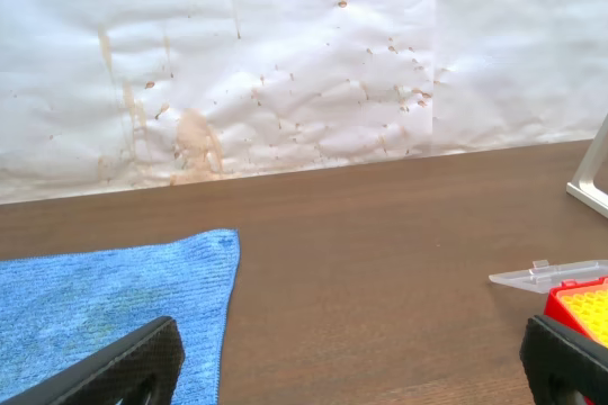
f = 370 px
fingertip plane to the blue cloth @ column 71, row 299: 8 in.
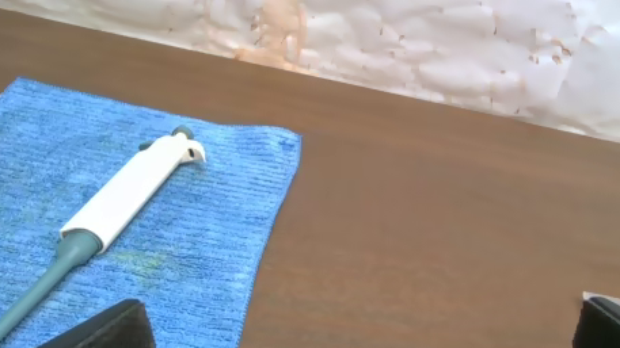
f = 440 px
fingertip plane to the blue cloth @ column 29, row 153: 9 in.
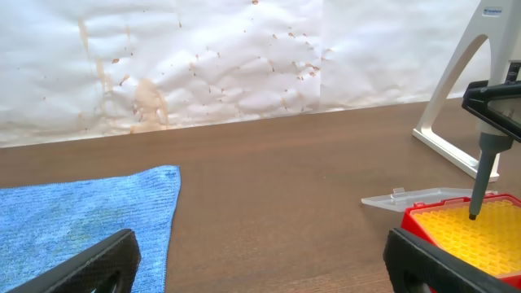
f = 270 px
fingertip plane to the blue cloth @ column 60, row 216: 8 in.
